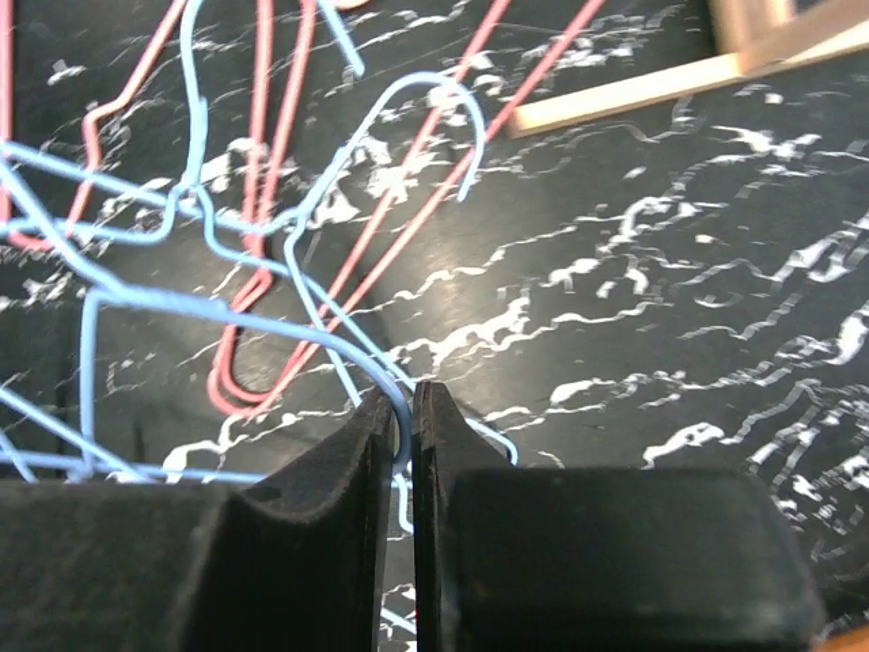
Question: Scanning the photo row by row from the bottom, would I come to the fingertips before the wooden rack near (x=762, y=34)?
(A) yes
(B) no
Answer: (A)

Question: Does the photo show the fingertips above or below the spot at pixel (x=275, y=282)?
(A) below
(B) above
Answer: (A)

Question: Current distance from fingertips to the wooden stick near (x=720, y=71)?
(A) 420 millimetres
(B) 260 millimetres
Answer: (B)

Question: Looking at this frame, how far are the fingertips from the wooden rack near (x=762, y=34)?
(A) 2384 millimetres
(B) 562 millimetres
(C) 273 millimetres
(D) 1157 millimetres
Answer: (C)

